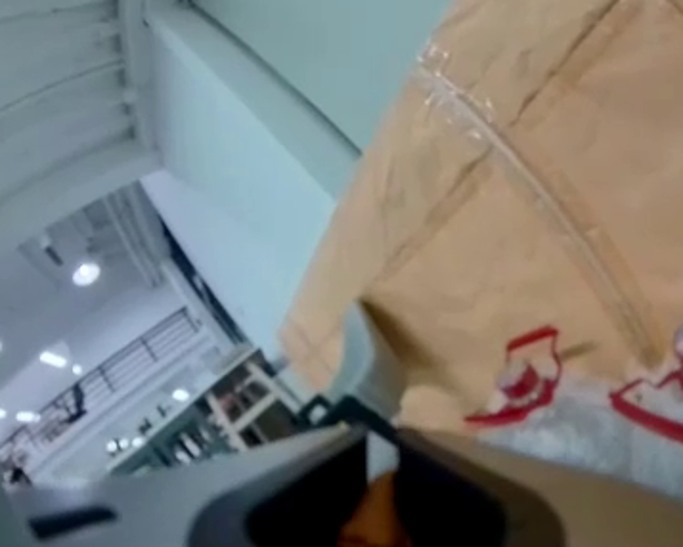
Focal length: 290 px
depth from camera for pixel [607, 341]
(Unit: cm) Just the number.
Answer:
37.9
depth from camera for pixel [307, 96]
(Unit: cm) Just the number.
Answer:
97.2
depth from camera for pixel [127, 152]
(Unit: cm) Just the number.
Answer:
187.4
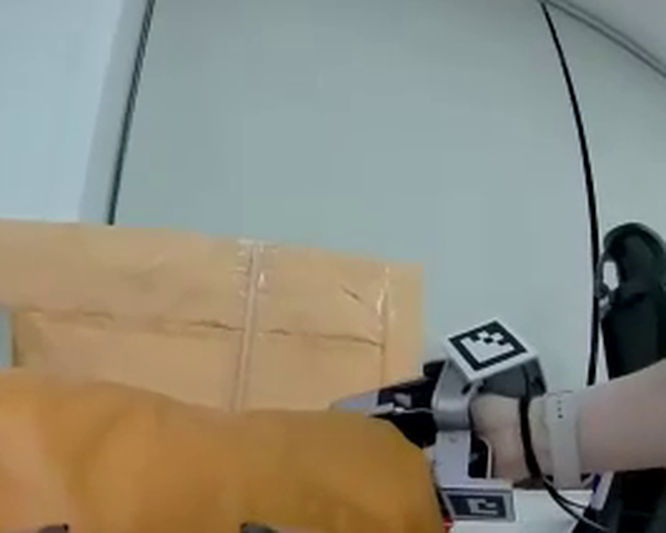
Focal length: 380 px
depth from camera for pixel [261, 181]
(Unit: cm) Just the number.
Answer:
114.9
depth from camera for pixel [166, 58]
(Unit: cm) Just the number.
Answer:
116.4
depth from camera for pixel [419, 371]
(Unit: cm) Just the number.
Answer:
90.9
